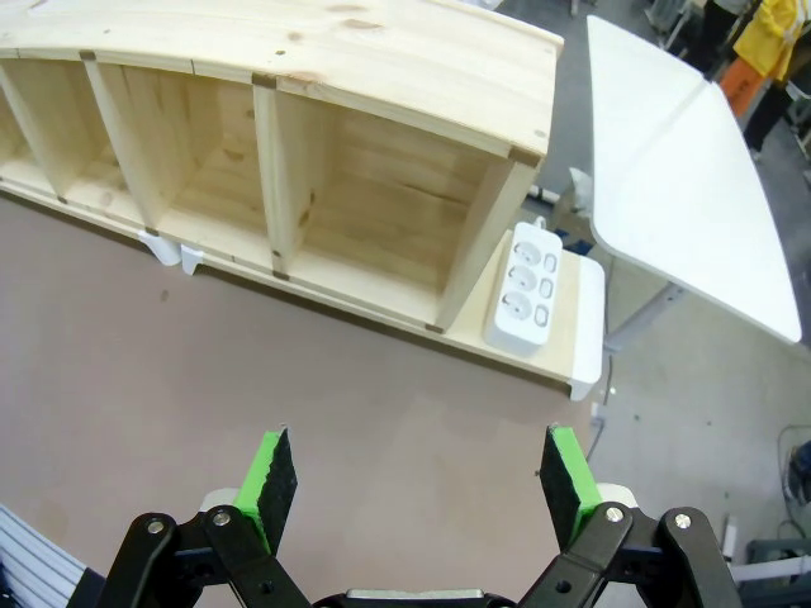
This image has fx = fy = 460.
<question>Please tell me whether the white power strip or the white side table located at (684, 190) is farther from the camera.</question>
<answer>the white side table</answer>
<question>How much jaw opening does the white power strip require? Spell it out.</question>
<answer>seven centimetres</answer>
